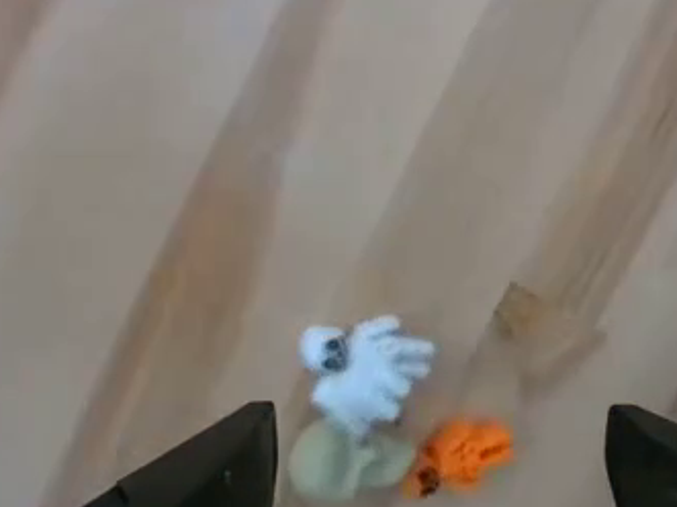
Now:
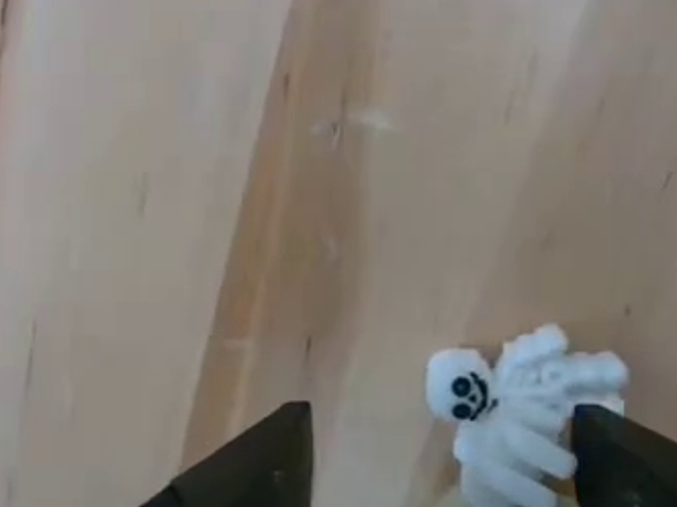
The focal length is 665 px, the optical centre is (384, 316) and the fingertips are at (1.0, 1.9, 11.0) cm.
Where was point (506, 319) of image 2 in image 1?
[356, 309]
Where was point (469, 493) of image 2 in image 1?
[326, 423]
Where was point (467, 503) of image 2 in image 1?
[324, 431]
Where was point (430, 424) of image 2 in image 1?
[297, 379]
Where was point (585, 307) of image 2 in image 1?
[407, 305]
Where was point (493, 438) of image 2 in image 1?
[347, 385]
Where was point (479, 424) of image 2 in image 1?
[338, 374]
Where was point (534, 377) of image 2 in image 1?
[376, 347]
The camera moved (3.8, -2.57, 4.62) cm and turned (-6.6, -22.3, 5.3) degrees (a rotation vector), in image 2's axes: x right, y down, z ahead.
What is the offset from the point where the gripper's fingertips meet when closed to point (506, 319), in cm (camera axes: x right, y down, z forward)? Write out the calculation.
Same point in image 1: (356, 309)
Lens distortion: small
With the camera's turn undone = (356, 309) rotated by (6.6, 22.3, -5.3) degrees = (621, 218)
Parallax in x = 621 - 506 = 115 px
Pixels from centre = 621 - 384 = 237 px
Depth = (focal length * move right - pixels from centre * move ahead) / parallax = (665 * 3.8 - 237 * 4.62) / 115 = (2527 - 1094.94) / 115 = 1432.06 / 115 = 12.5 cm
Right of the camera = (x - centre x) * depth / focal length = (506 - 384) * 12.5 / 665 = 2.3 cm
Down from the camera = (y - centre y) * depth / focal length = (319 - 316) * 12.5 / 665 = 0.1 cm
From the fingertips = (right, down, depth) - fingertips = (2.3, 0.1, 12.5) - (1.0, 1.9, 11.0) = (1.3, -1.8, 1.5) cm
Would closing now pinch that exact spot? no
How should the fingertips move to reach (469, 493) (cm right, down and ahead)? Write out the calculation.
Same point in image 1: (326, 423)
Lens distortion: small
With the camera's turn undone = (326, 423) rotated by (6.6, 22.3, -5.3) degrees = (597, 340)
Parallax in y = 340 - 493 = -153 px
Pixels from centre = 340 - 316 = 24 px
Depth = (focal length * move down - pixels from centre * move ahead) / parallax = (665 * (-2.57) - 24 * 4.62) / (-153) = (-1709.05 - 110.88) / (-153) = -1819.93 / (-153) = 11.9 cm
Right of the camera = (x - centre x) * depth / focal length = (469 - 384) * 11.9 / 665 = 1.5 cm
Down from the camera = (y - centre y) * depth / focal length = (493 - 316) * 11.9 / 665 = 3.2 cm
From the fingertips = (right, down, depth) - fingertips = (1.5, 3.2, 11.9) - (1.0, 1.9, 11.0) = (0.5, 1.3, 0.9) cm
Would closing now pinch that exact spot? maybe
